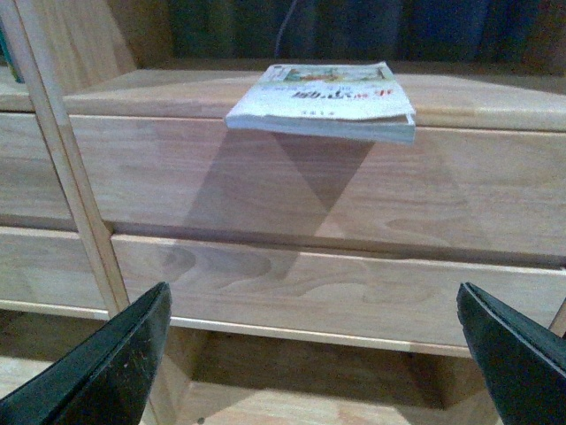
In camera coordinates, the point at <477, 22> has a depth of 0.584 metres.
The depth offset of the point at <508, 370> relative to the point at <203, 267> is -0.379 metres.
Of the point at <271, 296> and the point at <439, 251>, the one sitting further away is the point at <271, 296>.
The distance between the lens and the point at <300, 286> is 0.454 metres.
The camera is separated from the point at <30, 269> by 0.510 metres.
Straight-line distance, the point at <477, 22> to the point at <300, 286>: 0.530 metres.
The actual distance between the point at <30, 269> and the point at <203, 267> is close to 0.271 metres.
